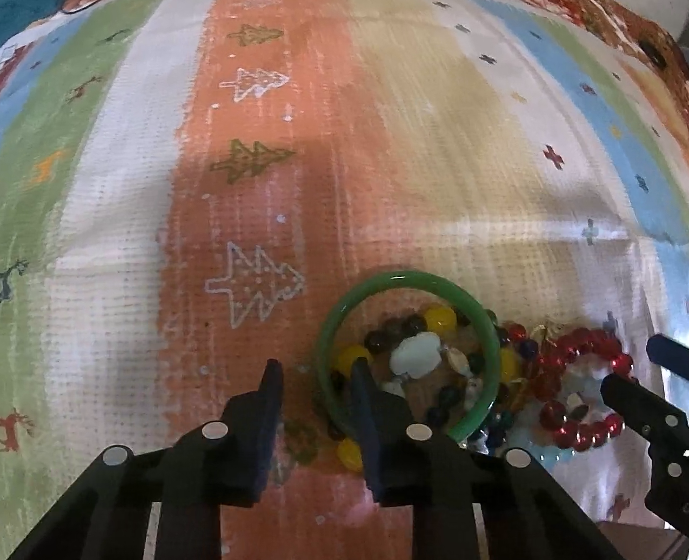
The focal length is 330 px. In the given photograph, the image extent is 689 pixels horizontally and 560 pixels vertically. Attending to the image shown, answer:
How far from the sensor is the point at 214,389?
116mm

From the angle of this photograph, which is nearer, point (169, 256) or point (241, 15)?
point (169, 256)

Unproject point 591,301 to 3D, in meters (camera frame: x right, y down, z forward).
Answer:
(0.140, 0.011, 0.149)

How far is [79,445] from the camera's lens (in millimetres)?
95

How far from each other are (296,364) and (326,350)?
0.013 m

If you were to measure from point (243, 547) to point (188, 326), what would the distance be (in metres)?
0.093

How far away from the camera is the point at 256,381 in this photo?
0.121 m

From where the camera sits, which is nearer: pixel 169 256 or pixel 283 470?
pixel 283 470

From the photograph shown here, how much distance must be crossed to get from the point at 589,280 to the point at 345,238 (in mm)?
143

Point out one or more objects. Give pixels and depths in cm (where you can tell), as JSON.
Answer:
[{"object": "green bangle", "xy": [405, 278]}, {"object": "red bracelet", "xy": [596, 342]}, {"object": "striped cloth", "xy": [418, 121], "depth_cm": 17.7}]

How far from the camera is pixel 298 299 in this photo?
5.34 inches

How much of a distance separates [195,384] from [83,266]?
0.081 meters

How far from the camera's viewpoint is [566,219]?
164 millimetres

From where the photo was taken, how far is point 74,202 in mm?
132

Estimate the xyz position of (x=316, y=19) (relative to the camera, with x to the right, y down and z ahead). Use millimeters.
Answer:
(-18, -217, 213)

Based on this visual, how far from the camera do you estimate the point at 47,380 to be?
3.97 inches

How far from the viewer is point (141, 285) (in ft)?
0.409

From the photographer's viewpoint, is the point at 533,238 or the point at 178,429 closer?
the point at 178,429
